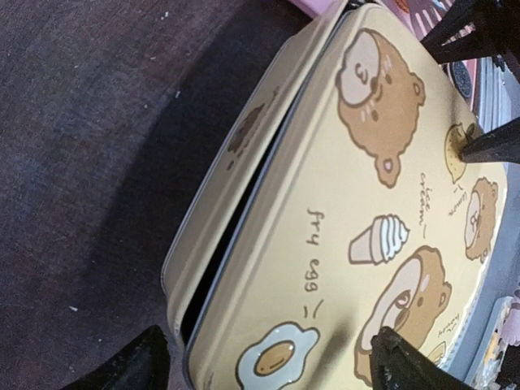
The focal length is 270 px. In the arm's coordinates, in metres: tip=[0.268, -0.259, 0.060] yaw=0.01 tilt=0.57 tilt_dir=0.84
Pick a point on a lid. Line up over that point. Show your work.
Lid: at (369, 229)
Spot straight below the gripper: (270, 345)
Error right in the image ≈ 0.038 m
Error up in the image ≈ 0.043 m
Image right, in the arm's axes = (cos(yaw), sin(yaw)) = (cos(0.01), sin(0.01)) = (1.000, 0.010)
Image up, in the arm's axes = (-sin(yaw), cos(yaw)) = (-0.010, 1.000)
Move = error right × image right + error up × image up = 0.038 × (1.000, 0.010) + 0.043 × (-0.010, 1.000) = (0.038, 0.043) m
Goal = tip + move = (0.268, -0.259) + (0.038, 0.043) = (0.306, -0.216) m
Distance to move = √(0.038² + 0.043²) = 0.057 m
Lined up before the move (within 0.02 m)? 0.057 ≥ 0.02, so no
